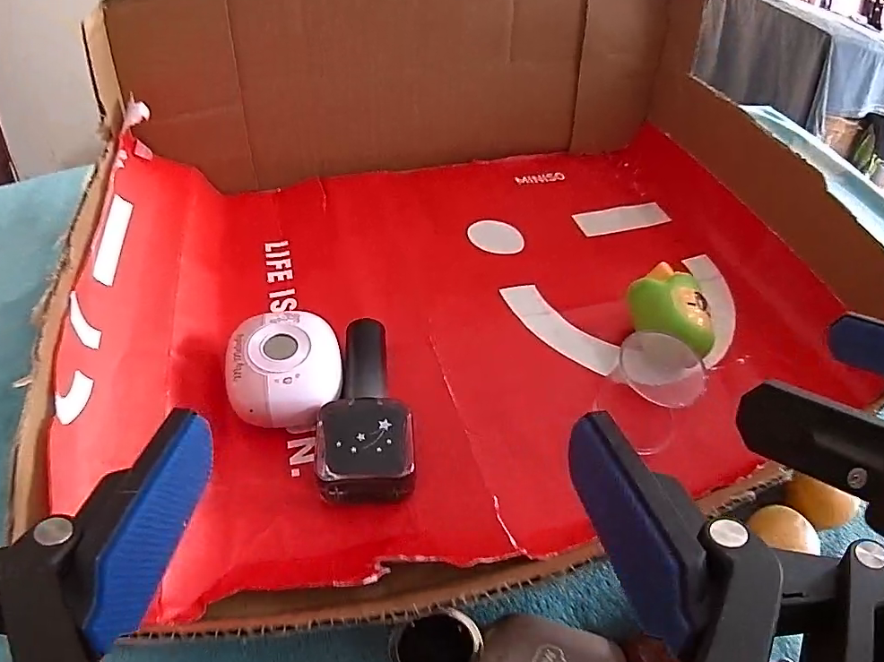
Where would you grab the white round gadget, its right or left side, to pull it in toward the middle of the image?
right
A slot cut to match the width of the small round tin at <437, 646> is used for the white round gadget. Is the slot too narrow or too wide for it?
too narrow
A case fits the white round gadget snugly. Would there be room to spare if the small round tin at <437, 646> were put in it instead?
yes
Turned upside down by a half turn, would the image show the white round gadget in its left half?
no
